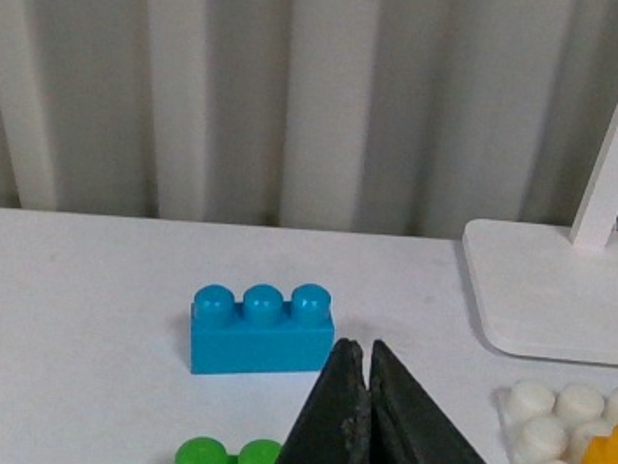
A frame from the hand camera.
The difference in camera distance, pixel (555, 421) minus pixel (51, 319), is -0.077m.
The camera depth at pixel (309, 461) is 0.072m.
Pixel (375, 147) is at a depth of 0.676m.
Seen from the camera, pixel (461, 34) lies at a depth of 0.621m.
